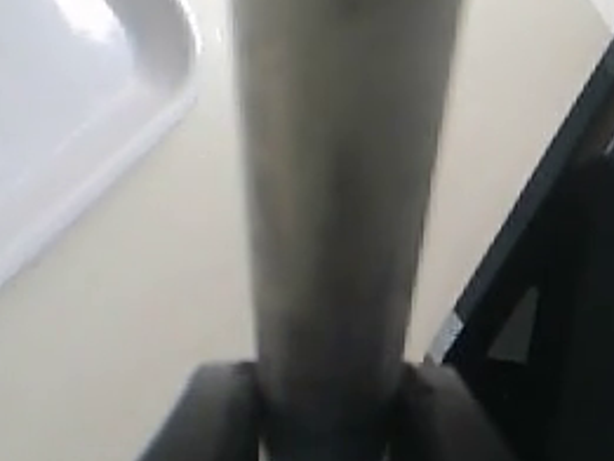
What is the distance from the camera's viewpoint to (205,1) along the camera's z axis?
38.7cm

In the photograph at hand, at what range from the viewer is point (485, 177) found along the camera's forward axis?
0.475m

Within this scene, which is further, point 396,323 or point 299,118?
point 396,323

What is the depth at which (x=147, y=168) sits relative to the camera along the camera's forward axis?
35.8cm

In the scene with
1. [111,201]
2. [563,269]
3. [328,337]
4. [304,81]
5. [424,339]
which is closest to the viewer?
[304,81]

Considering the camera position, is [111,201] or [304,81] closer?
[304,81]

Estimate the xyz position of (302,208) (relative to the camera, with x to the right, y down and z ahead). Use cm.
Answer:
(0.0, -0.2, 8.0)

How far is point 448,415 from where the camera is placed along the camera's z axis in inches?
4.11

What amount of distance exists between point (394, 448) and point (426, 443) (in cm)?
1.0

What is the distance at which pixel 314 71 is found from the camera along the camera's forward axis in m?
0.069

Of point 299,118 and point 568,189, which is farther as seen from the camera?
point 568,189

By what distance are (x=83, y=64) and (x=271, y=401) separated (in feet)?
0.844

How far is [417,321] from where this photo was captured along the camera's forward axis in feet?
1.403

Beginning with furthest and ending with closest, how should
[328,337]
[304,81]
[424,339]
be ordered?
[424,339], [328,337], [304,81]

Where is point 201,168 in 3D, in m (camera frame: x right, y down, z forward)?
(-0.034, -0.020, 0.372)

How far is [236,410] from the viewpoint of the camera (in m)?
0.104

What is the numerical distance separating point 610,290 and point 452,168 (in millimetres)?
102

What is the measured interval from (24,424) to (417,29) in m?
0.270

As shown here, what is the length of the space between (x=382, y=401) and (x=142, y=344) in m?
0.246

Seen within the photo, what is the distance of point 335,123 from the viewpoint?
0.236 feet

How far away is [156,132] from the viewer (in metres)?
0.356

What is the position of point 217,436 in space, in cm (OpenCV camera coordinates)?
(-0.7, 1.7, 9.9)

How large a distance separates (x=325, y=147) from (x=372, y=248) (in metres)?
0.012
